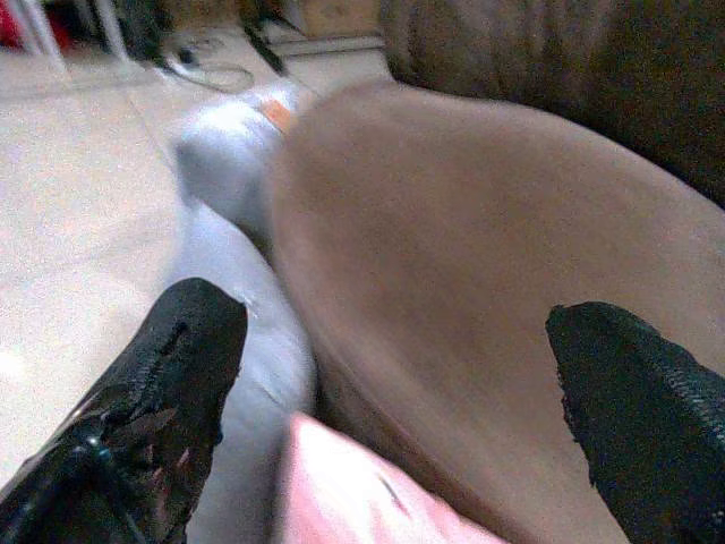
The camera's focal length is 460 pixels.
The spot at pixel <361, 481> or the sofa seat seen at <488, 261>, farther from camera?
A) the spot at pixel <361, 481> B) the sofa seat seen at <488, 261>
B
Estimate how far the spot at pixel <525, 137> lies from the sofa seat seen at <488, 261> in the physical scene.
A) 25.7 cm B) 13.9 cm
A
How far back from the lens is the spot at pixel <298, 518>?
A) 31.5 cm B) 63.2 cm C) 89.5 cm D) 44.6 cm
A
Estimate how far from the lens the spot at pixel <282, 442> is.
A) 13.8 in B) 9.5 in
A
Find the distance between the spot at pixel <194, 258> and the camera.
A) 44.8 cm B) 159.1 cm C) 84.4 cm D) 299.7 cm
A
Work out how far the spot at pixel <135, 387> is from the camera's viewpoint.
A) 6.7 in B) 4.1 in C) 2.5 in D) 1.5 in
C
